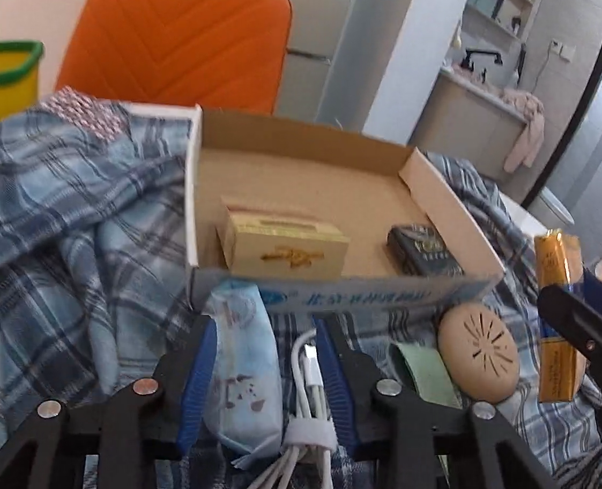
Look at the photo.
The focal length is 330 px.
Who's closer to the camera, the pale cigarette box @ (285, 247) or the dark pack @ (422, 249)?
The pale cigarette box
Tell me the distance from the camera to the pale blue tissue pack @ (245, 365).
12.0 centimetres
I want to know how far the orange chair @ (178, 38) is from the camera.
36.6 centimetres
Judging from the image, how far is the pale blue tissue pack @ (245, 365) from the orange chair @ (178, 38)?
43.7 centimetres
Need depth of the point at (77, 378) from the camera.
11.8 centimetres
What is the distance between the camera and the point at (178, 353)?
8.9 centimetres
Which is nearer in depth, the point at (516, 410) or the point at (225, 298)?
The point at (225, 298)
